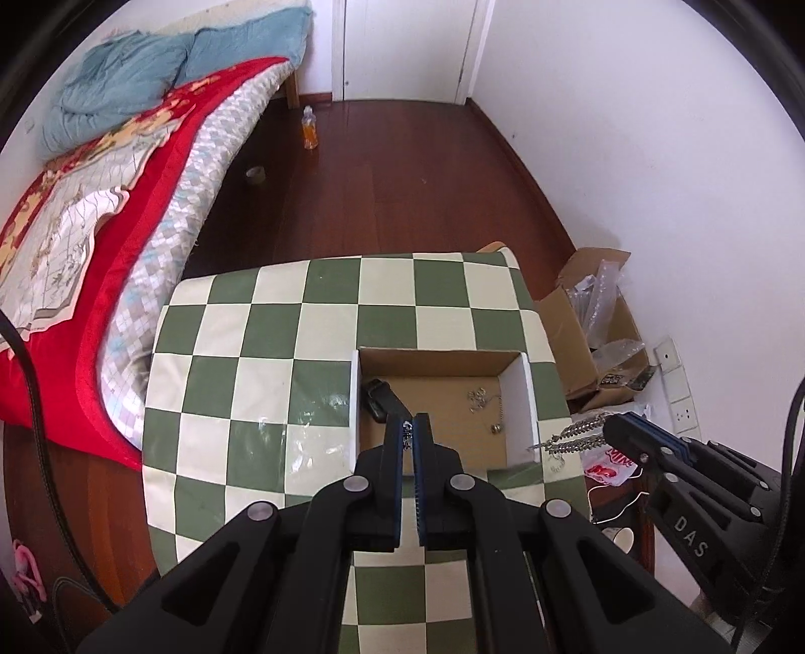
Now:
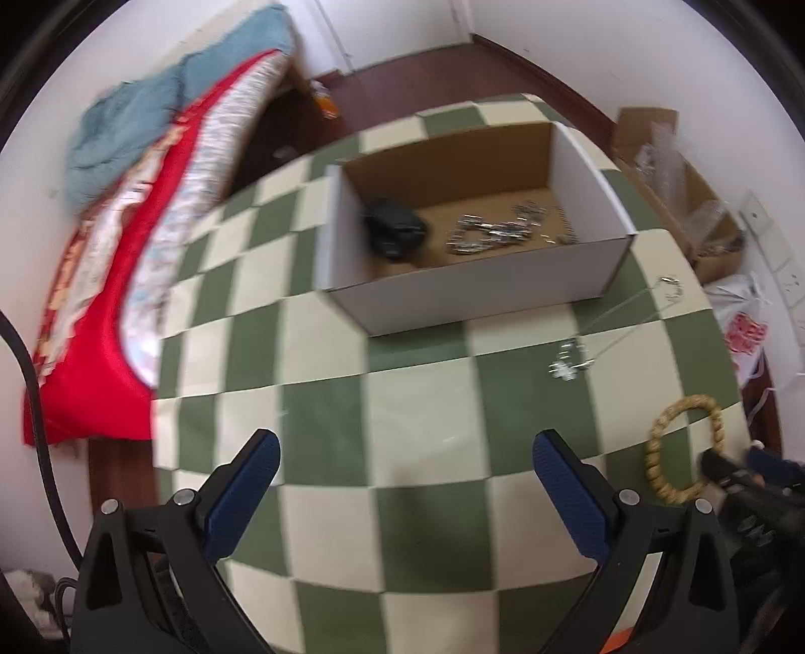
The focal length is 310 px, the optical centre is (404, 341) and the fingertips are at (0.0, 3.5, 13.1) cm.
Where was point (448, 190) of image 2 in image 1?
[426, 373]
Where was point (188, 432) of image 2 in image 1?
[189, 508]
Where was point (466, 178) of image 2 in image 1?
[442, 369]
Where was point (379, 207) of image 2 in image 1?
[379, 392]
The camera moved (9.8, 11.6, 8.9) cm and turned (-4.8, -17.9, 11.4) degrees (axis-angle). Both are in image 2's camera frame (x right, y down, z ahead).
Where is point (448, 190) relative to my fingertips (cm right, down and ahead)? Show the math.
In image 1: (426, 373)
Lens distortion: too large to triangulate
Estimated depth ≈ 23.6 cm
Right of the camera ≈ 3.7 cm
Down from the camera ≈ -12.6 cm
Offset = (right, down, depth) - fingertips = (3.7, -12.6, 23.6) - (0.0, 3.5, 13.1) = (3.7, -16.1, 10.5) cm
Between the fingers? no
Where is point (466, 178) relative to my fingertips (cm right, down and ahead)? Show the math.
In image 1: (442, 369)
Lens distortion: too large to triangulate
Estimated depth ≈ 22.5 cm
Right of the camera ≈ 5.1 cm
Down from the camera ≈ -13.3 cm
Offset = (right, down, depth) - fingertips = (5.1, -13.3, 22.5) - (0.0, 3.5, 13.1) = (5.1, -16.8, 9.4) cm
Between the fingers? no
